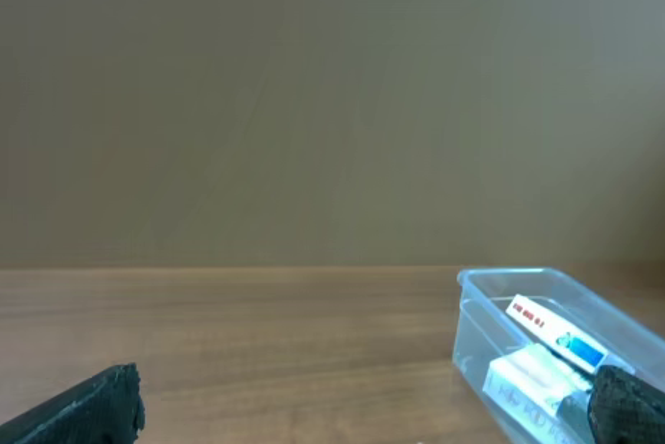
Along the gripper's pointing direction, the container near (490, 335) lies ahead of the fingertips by 10.5 inches.
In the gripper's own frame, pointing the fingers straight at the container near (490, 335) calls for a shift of 4.4 inches right and 8.1 inches down.
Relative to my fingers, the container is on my right.
